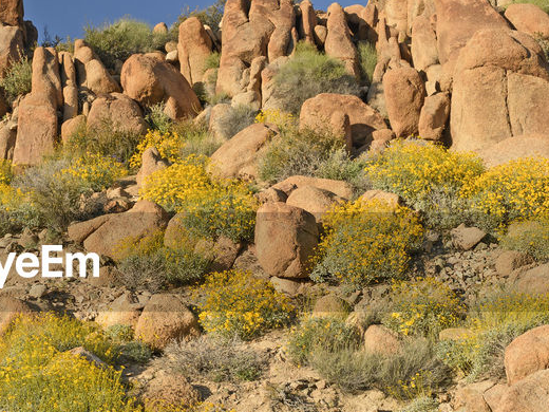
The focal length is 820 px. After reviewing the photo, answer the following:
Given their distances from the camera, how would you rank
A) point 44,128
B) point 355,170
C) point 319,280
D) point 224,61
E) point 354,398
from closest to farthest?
point 354,398 < point 319,280 < point 355,170 < point 44,128 < point 224,61

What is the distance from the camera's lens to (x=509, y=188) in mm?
14116

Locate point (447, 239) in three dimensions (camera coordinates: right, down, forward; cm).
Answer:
(270, 55, 1369)

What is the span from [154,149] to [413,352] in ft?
29.4

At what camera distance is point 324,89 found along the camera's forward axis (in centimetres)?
2051

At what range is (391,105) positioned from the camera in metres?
18.6

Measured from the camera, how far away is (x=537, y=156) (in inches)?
602

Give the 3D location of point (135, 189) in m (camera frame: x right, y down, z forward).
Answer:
(-2.77, -0.33, 16.12)

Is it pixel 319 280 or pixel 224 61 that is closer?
pixel 319 280

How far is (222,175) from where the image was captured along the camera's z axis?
53.7 feet

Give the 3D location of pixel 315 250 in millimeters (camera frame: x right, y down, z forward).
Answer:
(581, 682, 12499)

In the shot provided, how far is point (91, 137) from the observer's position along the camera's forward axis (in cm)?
1873

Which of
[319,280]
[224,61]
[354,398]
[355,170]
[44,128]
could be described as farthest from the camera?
[224,61]

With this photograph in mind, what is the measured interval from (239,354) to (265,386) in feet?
2.52

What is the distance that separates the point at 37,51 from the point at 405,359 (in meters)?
15.5

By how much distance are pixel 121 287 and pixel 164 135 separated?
786 cm

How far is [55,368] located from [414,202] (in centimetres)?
780

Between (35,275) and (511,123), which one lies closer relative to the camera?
(35,275)

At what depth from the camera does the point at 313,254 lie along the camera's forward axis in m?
12.4

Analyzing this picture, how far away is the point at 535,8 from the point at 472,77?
5.11 meters

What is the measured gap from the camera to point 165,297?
11.1 metres

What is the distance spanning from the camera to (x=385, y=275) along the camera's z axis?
12.2 meters

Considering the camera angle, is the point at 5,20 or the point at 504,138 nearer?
the point at 504,138
